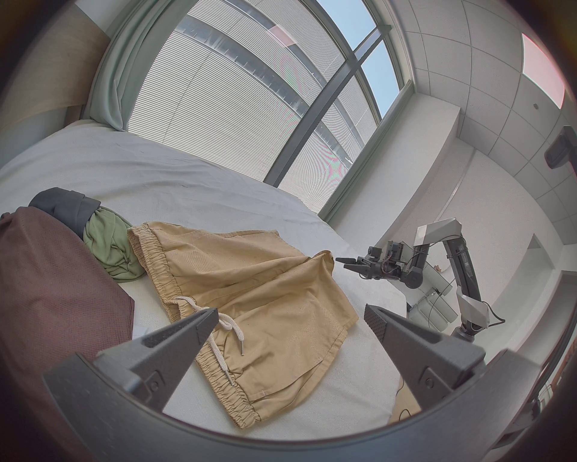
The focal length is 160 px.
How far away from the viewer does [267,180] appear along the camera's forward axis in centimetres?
153.0

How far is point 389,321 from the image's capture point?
6.7 centimetres

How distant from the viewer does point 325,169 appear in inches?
70.29

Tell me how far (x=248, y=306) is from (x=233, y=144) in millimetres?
1257

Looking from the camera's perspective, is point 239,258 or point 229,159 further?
point 229,159

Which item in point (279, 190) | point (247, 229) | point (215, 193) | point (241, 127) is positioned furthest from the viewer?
point (279, 190)

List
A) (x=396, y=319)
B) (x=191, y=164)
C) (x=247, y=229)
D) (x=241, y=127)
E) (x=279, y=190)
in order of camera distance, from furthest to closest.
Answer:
(x=279, y=190) → (x=241, y=127) → (x=191, y=164) → (x=247, y=229) → (x=396, y=319)

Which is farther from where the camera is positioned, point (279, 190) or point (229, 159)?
point (279, 190)

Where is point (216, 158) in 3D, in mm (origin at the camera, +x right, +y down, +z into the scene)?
(-574, -578, 1109)

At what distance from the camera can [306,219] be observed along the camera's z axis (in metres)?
1.12

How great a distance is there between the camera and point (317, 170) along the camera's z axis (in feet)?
5.66

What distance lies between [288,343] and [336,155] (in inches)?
77.11

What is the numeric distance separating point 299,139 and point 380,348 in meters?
1.57

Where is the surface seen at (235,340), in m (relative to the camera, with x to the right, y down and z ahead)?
(-0.073, 0.151, 0.183)

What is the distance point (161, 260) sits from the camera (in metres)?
0.17

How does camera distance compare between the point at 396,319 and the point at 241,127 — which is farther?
the point at 241,127

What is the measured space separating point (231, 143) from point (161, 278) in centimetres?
124.3

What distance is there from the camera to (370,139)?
1.78 m

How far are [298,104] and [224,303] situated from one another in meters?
1.63

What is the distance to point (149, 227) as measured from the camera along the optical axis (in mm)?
191

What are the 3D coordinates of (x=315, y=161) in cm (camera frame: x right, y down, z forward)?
(31.1, -77.1, 163.0)

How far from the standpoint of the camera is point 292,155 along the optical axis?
1.39 m

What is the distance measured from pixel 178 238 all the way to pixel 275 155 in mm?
1423
